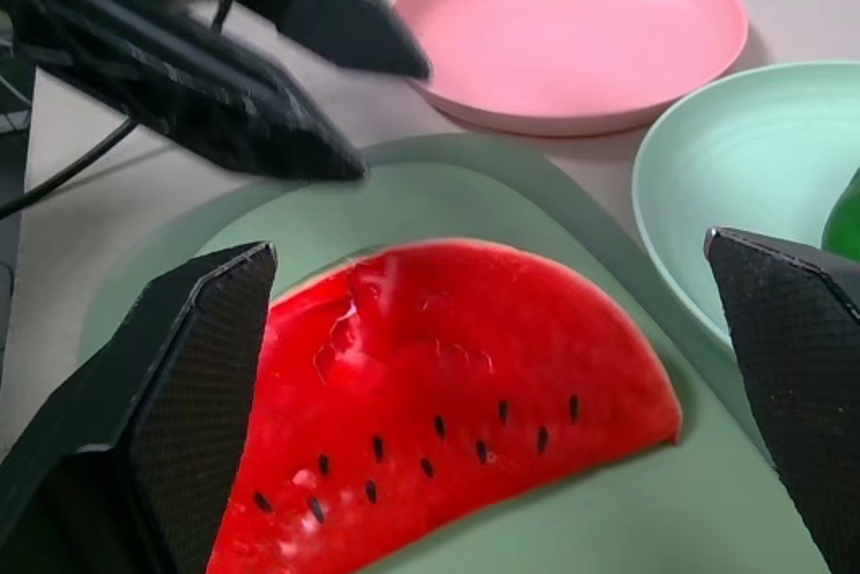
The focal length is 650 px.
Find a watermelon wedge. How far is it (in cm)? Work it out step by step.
Pixel: (446, 376)
Edge pixels: (337, 268), (443, 523)
Span in pixels = √((443 - 337)² + (523 - 268)²) = 276 px
Actual span ≈ 7.4 cm
Distance from the camera = focal length · actual span / span in pixels = 650 · 7.4 / 276 = 17.4 cm
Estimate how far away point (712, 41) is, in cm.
32.2
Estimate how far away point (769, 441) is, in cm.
8.5
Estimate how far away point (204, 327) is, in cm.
7.3
